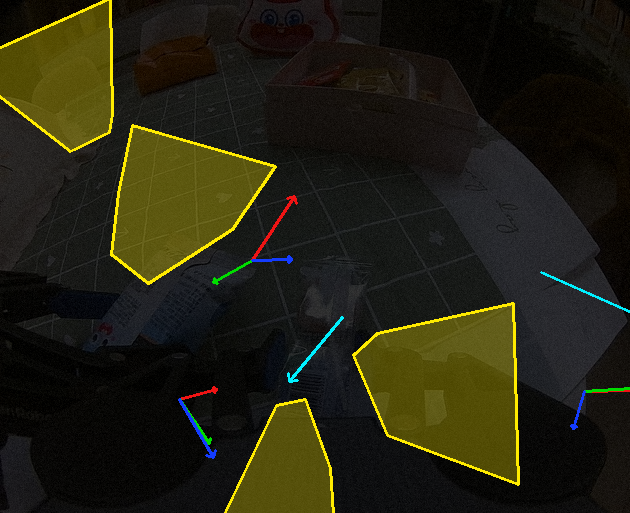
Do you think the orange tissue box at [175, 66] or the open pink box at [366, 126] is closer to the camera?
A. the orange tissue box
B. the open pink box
B

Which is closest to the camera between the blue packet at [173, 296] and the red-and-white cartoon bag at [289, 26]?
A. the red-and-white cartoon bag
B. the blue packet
B

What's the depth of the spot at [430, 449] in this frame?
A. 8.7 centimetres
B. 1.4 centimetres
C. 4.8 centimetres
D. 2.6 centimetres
C

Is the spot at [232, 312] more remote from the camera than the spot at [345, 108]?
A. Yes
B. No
B

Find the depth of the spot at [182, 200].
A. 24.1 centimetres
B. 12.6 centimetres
A

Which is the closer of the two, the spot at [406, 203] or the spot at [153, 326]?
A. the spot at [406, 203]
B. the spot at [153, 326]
B

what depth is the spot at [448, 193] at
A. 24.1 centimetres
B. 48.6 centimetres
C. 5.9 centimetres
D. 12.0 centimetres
A

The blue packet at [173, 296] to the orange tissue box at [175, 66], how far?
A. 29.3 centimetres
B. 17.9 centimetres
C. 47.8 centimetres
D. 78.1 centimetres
C

